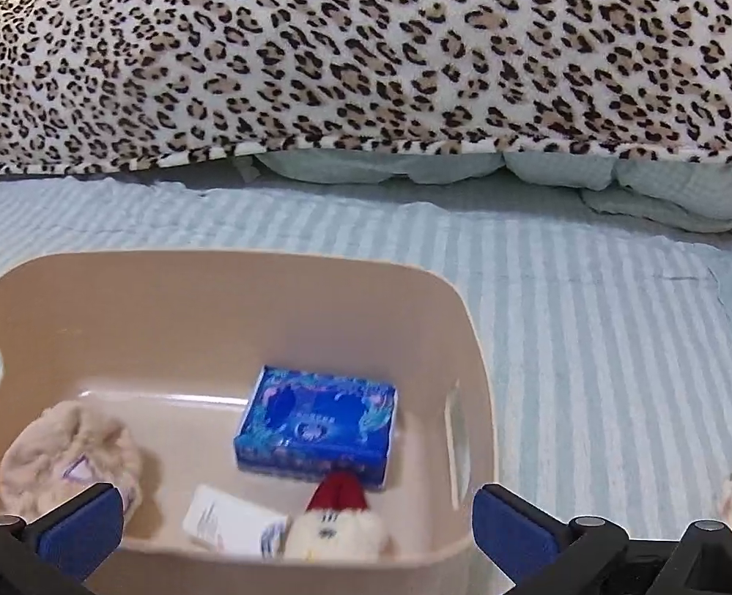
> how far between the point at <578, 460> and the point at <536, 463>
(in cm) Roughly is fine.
approx 3 centimeters
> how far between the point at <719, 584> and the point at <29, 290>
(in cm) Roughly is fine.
approx 39 centimeters
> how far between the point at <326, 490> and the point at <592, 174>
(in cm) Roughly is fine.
approx 52 centimeters
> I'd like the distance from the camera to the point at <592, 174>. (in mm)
It's roughly 626 millimeters from the lens.
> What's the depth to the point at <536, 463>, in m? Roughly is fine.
0.33 meters, roughly.
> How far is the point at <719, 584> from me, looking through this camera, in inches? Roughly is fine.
About 3 inches.
